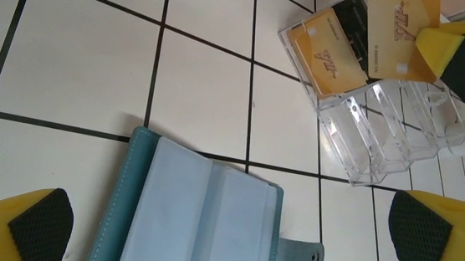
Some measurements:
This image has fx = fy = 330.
Q1. Am I, at my fingertips, closer than 0.47 metres to the gold card at pixel column 405, row 5? (Y/N)
A1. Y

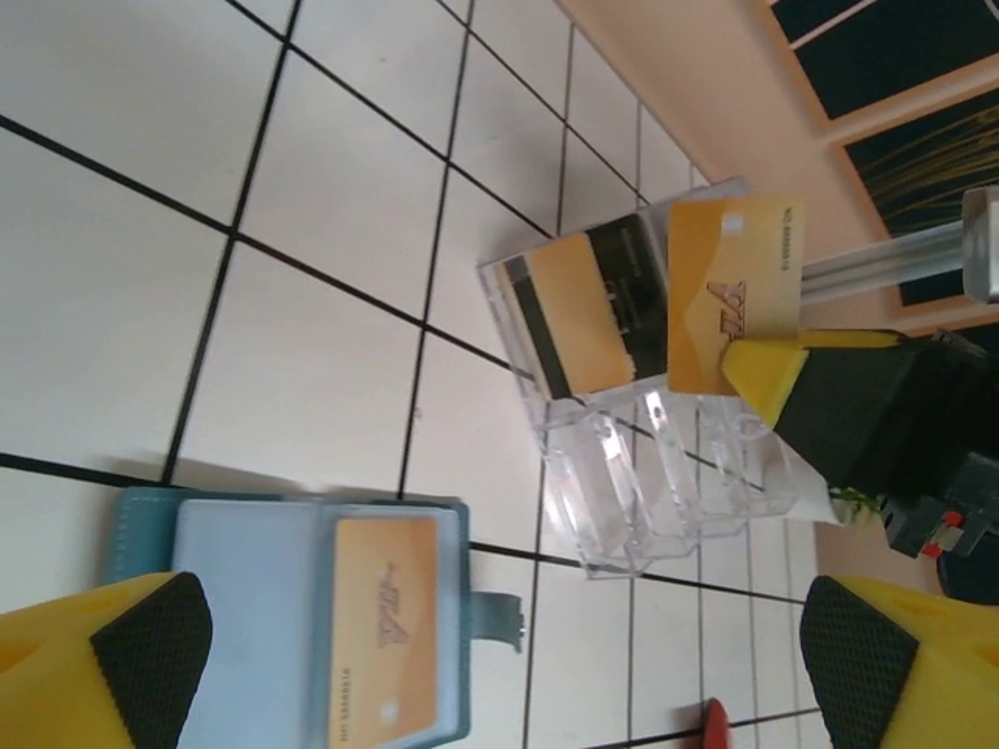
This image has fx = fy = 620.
Q2. Am I, at my fingertips, closer than 0.5 metres to the tan-beige card at pixel column 734, row 264? (Y/N)
A2. Y

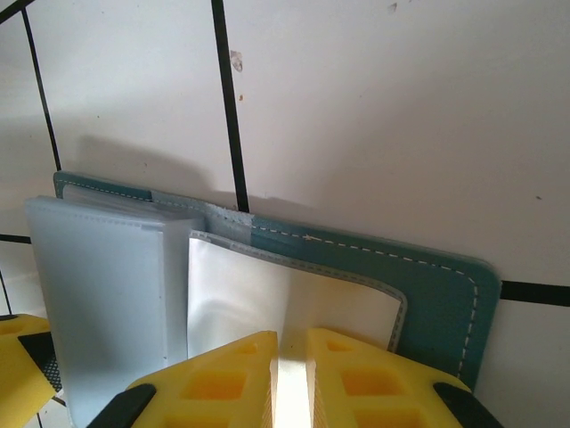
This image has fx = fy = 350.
Q3. Am I, at my fingertips, closer than 0.021 metres to the teal cover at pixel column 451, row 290? (Y/N)
A3. N

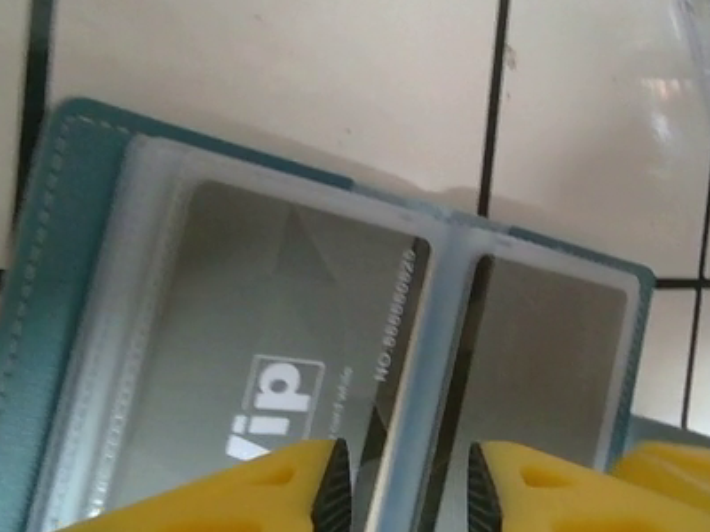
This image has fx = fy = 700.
Q4. Am I, at my fingertips, closer than 0.03 metres to the dark grey credit card at pixel column 286, row 311? (Y/N)
A4. N

